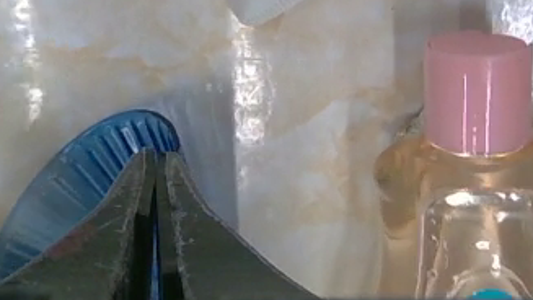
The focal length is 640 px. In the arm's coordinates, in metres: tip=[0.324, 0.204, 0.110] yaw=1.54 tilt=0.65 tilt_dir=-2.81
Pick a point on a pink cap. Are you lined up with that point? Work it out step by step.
Pink cap: pixel (478, 72)
Spot straight below the gripper: (228, 65)
Error right in the image ≈ 0.079 m
Error up in the image ≈ 0.013 m
Image right, in the arm's axes = (cos(yaw), sin(yaw)) = (cos(1.54), sin(1.54)) = (0.031, 1.000)
Image up, in the arm's axes = (-sin(yaw), cos(yaw)) = (-1.000, 0.031)
Move = error right × image right + error up × image up = 0.079 × (0.031, 1.000) + 0.013 × (-1.000, 0.031) = (-0.011, 0.079) m
New position = tip + move = (0.324, 0.204) + (-0.011, 0.079) = (0.313, 0.283) m
Length of the move = √((-0.011)² + 0.079²) = 0.080 m
Lined up (within 0.02 m)? 0.080 ≥ 0.02, so no
